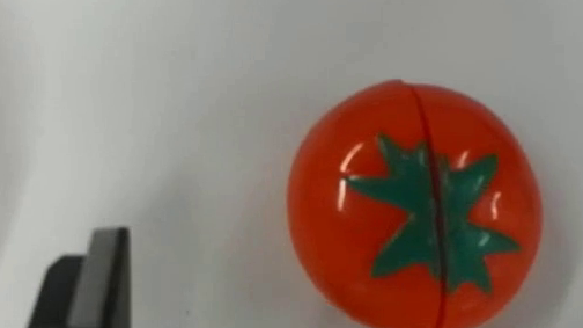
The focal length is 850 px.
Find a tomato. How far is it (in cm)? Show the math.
Position in the image: (411, 201)
Edge pixels: (289, 191), (540, 228)
Size in pixels = sqrt((540 - 289)^2 + (228 - 191)^2) = 254 px
Real size ≈ 5.6 cm
Depth = focal length * real size / size in pixels = 850 * 5.6 / 254 = 18.7 cm
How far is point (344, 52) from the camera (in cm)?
23.1
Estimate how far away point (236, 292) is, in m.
0.233
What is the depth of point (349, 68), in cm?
23.1
